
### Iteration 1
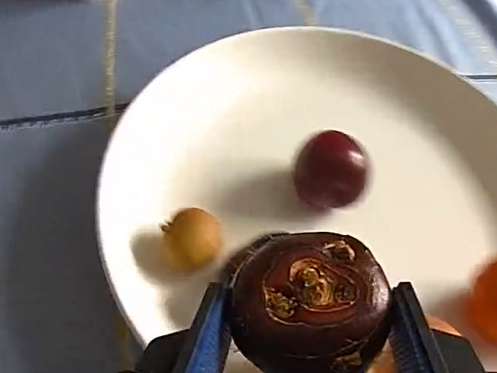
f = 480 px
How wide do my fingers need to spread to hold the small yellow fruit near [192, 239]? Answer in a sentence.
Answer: I'd estimate 2.7 cm.

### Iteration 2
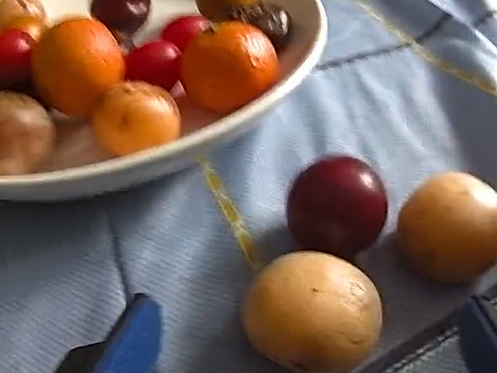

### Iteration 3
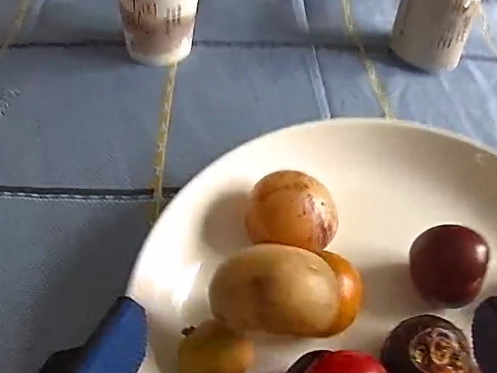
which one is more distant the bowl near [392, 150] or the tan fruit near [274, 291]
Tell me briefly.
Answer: Probably the bowl.
